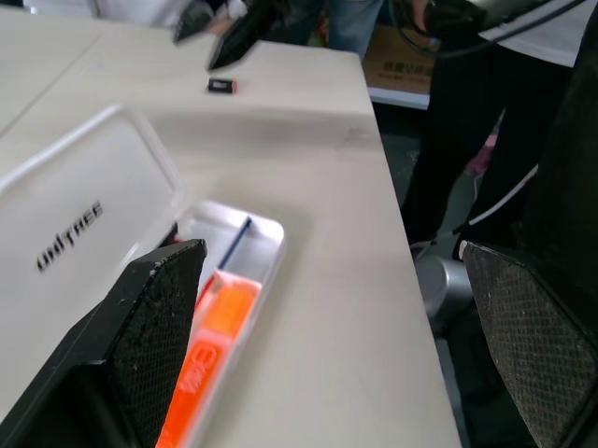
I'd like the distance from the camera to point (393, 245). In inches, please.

12.7

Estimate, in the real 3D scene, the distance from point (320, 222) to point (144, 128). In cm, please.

15.9

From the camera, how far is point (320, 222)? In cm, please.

32.7

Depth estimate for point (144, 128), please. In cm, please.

26.3

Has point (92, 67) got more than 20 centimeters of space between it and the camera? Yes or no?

yes

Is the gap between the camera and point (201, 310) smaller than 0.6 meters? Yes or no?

yes

